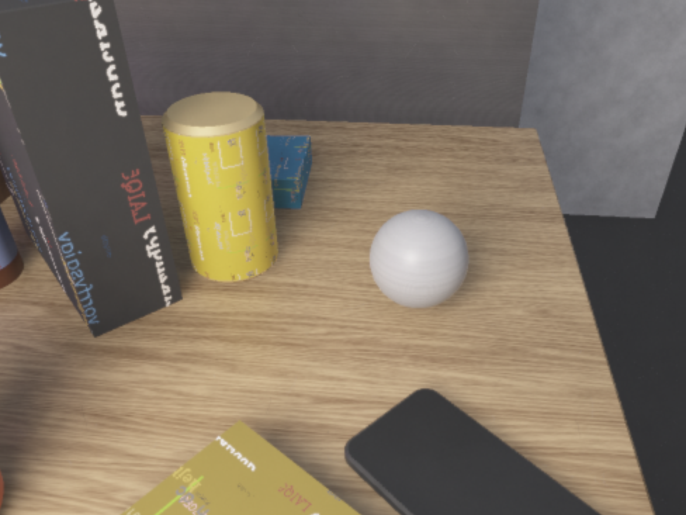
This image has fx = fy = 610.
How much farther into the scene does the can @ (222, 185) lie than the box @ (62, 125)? about 2.7 in
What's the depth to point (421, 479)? about 12.0 in
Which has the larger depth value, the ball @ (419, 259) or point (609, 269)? point (609, 269)
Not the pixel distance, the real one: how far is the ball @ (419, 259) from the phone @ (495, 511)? about 6.0 in
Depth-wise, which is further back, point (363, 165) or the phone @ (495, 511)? point (363, 165)
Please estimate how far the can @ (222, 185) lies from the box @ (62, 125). about 4.0 in
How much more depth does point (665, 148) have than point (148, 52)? about 32.2 in
